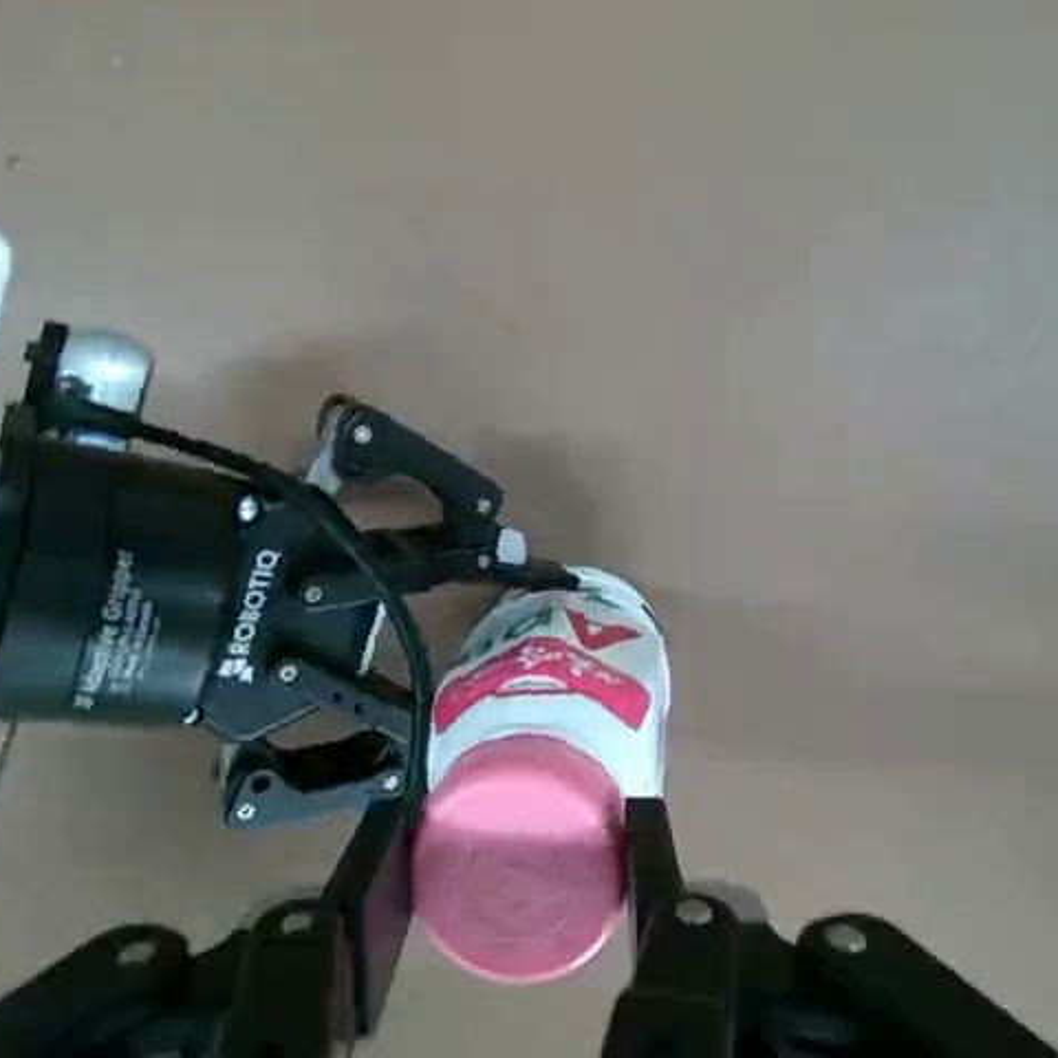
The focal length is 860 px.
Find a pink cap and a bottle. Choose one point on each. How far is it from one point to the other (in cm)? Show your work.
Pink cap: at (519, 847), depth ≈ 13.8 cm
Bottle: at (554, 695), depth ≈ 16.9 cm
Difference in the image plane ≈ 1.9 cm
Depth difference = 16.9 - 13.8 = 3.1 cm
Straight-line distance = √(difference in the image plane² + depth difference²) = √(1.9² + 3.1²) = 3.6 cm
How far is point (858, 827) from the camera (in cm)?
34.5
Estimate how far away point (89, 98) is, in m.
0.334
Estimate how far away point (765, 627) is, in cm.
33.9
